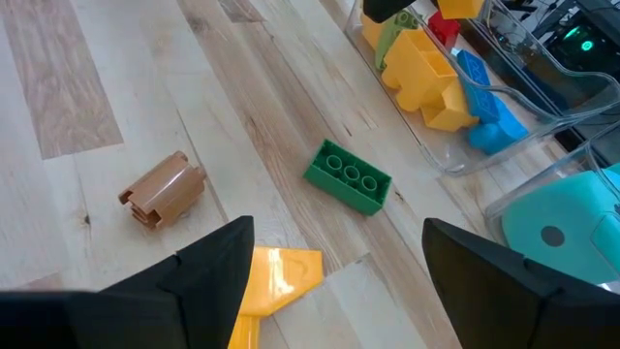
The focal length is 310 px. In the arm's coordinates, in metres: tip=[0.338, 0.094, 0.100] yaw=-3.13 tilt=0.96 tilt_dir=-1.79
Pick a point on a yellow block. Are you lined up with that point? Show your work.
Yellow block: at (277, 276)
Going straight down, the gripper lands at: (283, 285)
Gap right in the image: about -0.003 m
Gap up in the image: about 0.004 m
Image right, in the arm's axes = (cos(yaw), sin(yaw)) = (cos(-3.13), sin(-3.13)) = (-1.000, -0.012)
Image up, in the arm's axes = (-sin(yaw), cos(yaw)) = (0.012, -1.000)
Move = gap right * image right + gap up * image up = -0.003 * (-1.000, -0.012) + 0.004 * (0.012, -1.000) = (0.003, -0.004) m
Goal = tip + move = (0.338, 0.094) + (0.003, -0.004) = (0.341, 0.090) m
Length of the move = sqrt(0.003^2 + (-0.004)^2) = 0.005 m
Lined up (within 0.02 m)? 0.005 < 0.02, so yes
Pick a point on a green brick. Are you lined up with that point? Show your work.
Green brick: at (349, 176)
Going straight down, the gripper lands at: (283, 285)
Gap right in the image: about 0.056 m
Gap up in the image: about 0.094 m
Image right, in the arm's axes = (cos(yaw), sin(yaw)) = (cos(-3.13), sin(-3.13)) = (-1.000, -0.012)
Image up, in the arm's axes = (-sin(yaw), cos(yaw)) = (0.012, -1.000)
Move = gap right * image right + gap up * image up = 0.056 * (-1.000, -0.012) + 0.094 * (0.012, -1.000) = (-0.055, -0.095) m
Goal = tip + move = (0.338, 0.094) + (-0.055, -0.095) = (0.283, -0.001) m
Length of the move = sqrt((-0.055)^2 + (-0.095)^2) = 0.110 m
Lined up (within 0.02 m)? 0.110 >= 0.02, so no
